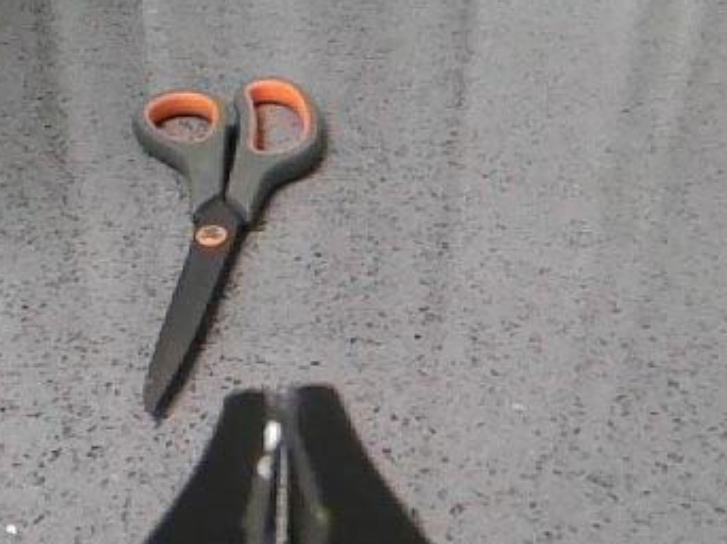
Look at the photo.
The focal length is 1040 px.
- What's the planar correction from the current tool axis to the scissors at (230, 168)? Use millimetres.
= left 18 / down 69
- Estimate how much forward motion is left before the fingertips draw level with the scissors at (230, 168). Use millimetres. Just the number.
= 288
